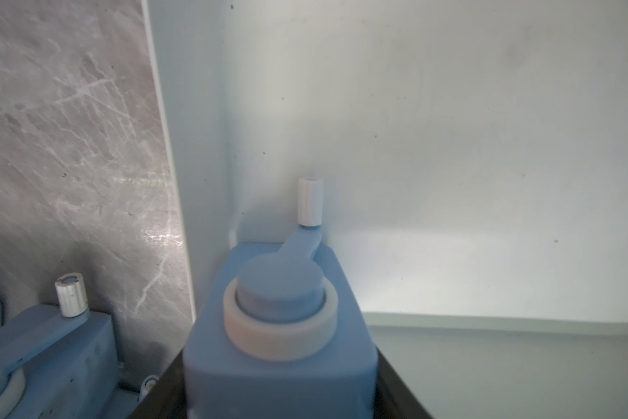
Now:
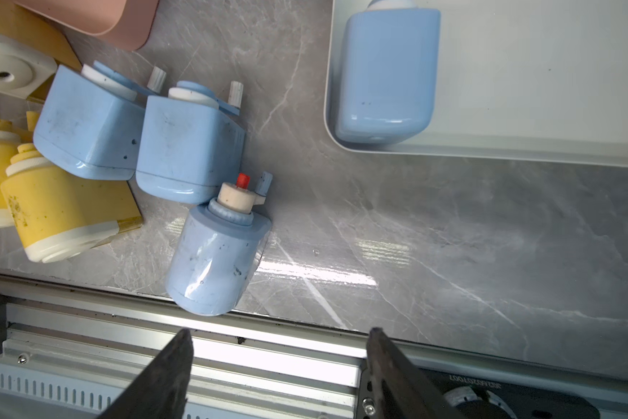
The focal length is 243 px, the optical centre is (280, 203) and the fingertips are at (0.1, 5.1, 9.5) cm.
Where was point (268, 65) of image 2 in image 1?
[121, 227]
